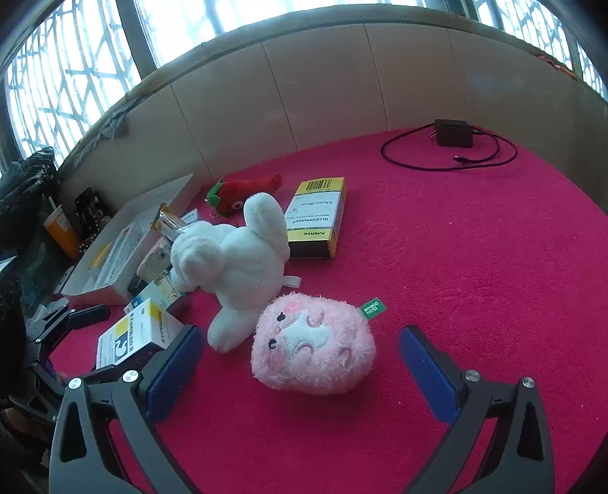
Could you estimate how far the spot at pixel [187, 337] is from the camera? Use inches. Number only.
3.8
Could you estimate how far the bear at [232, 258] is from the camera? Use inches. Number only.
6.2
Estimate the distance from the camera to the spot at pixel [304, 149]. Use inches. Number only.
17.6
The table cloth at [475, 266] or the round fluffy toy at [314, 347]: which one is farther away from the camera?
table cloth
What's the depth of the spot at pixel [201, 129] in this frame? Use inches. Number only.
15.7
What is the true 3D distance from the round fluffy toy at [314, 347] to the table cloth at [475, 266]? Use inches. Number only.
5.9
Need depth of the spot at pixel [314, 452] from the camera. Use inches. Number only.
4.0
